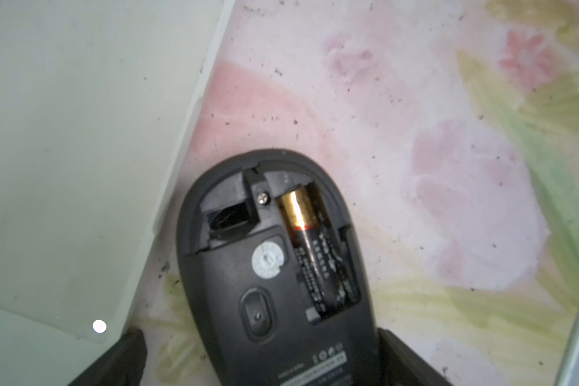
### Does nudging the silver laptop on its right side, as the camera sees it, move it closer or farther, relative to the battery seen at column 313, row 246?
farther

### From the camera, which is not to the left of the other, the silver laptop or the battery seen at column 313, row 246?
the battery

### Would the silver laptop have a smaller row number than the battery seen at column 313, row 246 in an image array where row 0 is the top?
yes

